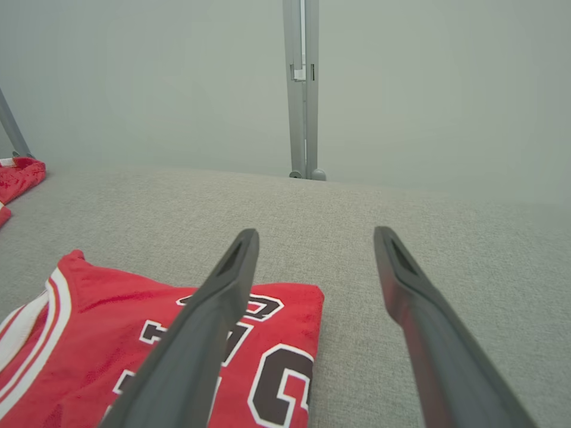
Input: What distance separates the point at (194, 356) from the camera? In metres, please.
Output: 0.064 metres.
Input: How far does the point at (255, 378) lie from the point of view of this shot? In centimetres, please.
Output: 16.7 centimetres.
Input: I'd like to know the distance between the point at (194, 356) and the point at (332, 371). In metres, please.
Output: 0.163 metres.
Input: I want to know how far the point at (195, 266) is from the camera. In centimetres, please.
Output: 28.8 centimetres.
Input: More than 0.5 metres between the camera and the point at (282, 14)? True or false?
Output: True.
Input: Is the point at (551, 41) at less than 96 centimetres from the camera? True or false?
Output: True.
